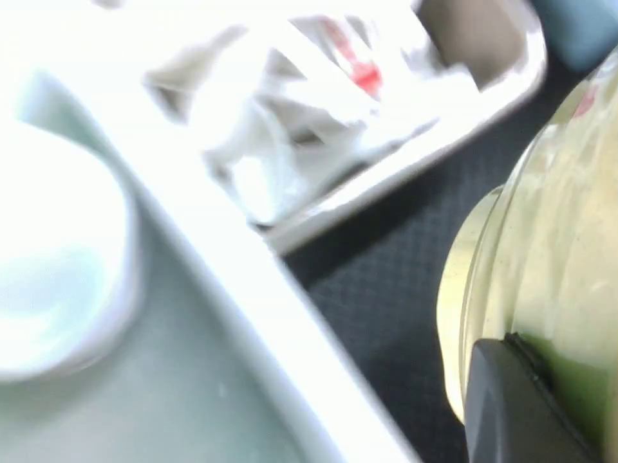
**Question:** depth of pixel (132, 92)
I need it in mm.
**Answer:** Close to 247 millimeters.

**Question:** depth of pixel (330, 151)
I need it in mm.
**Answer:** Close to 327 millimeters.

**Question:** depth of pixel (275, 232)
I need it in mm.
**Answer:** Close to 300 millimeters.

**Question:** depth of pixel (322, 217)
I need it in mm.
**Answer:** Close to 304 millimeters.

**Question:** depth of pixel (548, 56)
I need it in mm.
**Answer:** Close to 427 millimeters.

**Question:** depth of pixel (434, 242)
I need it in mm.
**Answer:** Close to 391 millimeters.

